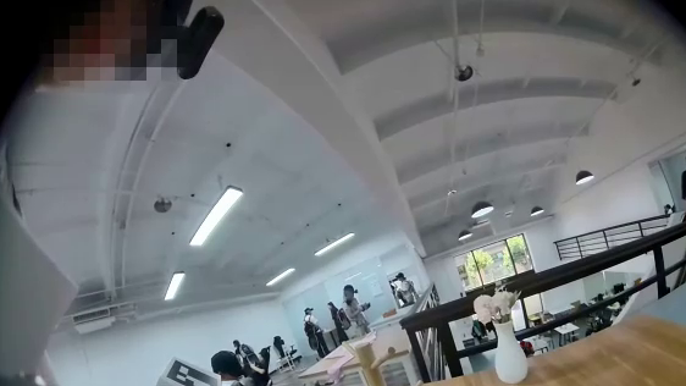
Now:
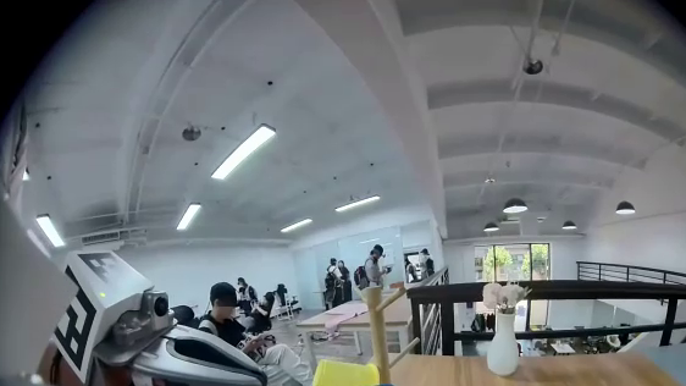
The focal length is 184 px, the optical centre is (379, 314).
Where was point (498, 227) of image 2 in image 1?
[471, 233]
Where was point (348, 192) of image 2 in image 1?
[323, 235]
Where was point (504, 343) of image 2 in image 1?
[509, 351]
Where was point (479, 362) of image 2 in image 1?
[489, 376]
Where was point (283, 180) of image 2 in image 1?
[259, 235]
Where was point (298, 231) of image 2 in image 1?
[283, 282]
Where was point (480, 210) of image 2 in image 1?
[450, 221]
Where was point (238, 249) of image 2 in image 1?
[228, 310]
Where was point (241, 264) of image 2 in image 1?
[233, 323]
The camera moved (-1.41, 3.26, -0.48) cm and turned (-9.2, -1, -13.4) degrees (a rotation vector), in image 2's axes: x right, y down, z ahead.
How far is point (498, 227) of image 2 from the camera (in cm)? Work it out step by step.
In image 1: (471, 233)
Lens distortion: too large to triangulate
Depth by eye ≈ 537.7 cm
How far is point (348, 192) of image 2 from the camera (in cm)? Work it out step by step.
In image 1: (323, 235)
Lens distortion: too large to triangulate
Depth by eye ≈ 471.4 cm
